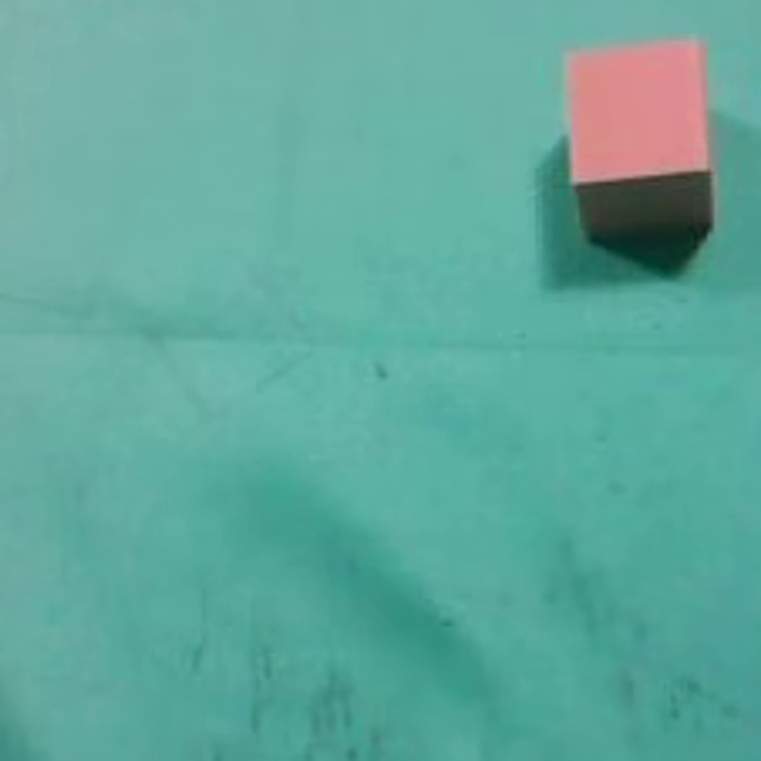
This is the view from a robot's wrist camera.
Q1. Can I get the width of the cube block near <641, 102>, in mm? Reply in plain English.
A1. 31 millimeters, roughly.

